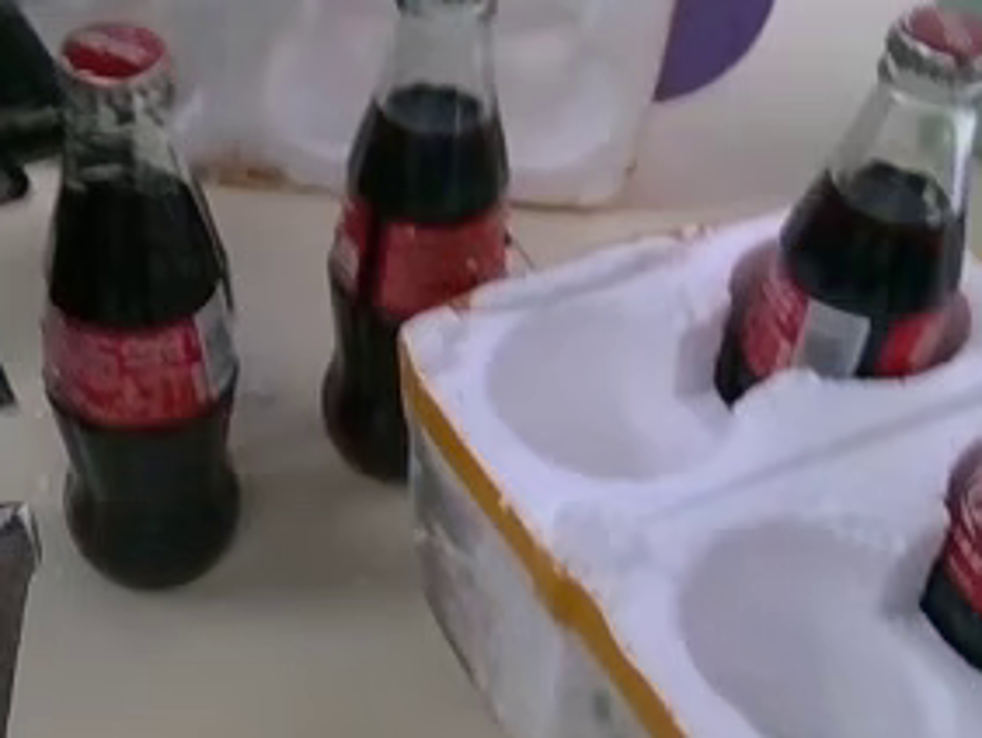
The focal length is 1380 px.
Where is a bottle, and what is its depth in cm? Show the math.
Location: (419, 238)
Edges: (346, 192), (503, 224)
Size in pixels = √((503 − 346)² + (224 − 192)²) = 160 px
Physical size ≈ 4.8 cm
Depth = focal length × physical size / size in pixels = 1380 × 4.8 / 160 = 41.4 cm
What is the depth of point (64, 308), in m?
0.37
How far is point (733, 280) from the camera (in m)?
0.40
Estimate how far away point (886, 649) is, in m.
0.33
